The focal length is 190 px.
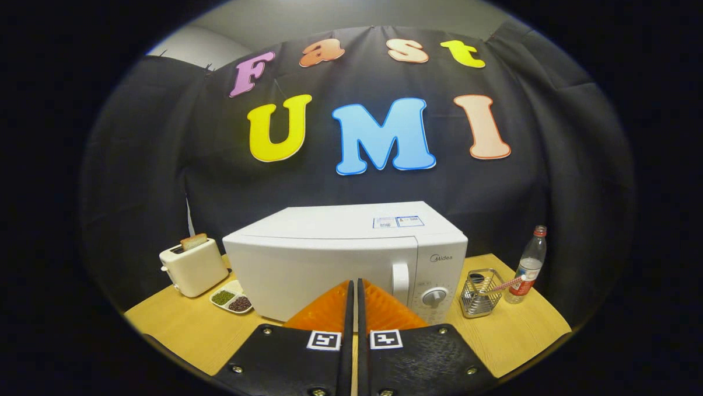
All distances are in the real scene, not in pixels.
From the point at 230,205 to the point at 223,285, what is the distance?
42.7cm

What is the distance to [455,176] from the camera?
0.571m

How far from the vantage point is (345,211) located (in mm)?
445

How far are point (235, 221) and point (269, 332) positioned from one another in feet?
2.839

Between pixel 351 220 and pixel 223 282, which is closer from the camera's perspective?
pixel 351 220

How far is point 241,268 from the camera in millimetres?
287

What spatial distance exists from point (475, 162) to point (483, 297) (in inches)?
19.29

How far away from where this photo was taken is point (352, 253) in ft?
0.792

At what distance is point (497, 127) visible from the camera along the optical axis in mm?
502

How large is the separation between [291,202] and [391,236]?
1.824ft

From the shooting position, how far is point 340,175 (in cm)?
68.9

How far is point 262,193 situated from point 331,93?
556 mm

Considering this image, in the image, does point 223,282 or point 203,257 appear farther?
point 223,282

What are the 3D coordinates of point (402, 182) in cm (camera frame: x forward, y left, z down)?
(63.5, -17.3, -6.2)

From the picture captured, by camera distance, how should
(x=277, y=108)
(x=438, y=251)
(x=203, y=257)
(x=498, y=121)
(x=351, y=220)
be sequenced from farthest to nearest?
(x=277, y=108) > (x=498, y=121) > (x=203, y=257) > (x=351, y=220) > (x=438, y=251)

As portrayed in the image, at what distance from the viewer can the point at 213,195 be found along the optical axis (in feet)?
2.499

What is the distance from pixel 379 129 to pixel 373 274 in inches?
22.29

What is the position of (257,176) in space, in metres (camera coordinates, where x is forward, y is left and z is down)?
(0.740, 0.399, -0.109)

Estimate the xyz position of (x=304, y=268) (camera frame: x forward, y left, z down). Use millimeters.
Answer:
(259, 70, 118)

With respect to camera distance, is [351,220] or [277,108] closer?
[351,220]

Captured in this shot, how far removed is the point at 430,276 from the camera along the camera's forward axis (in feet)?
0.747

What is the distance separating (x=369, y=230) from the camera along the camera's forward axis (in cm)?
29.2

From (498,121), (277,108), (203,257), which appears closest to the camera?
(203,257)
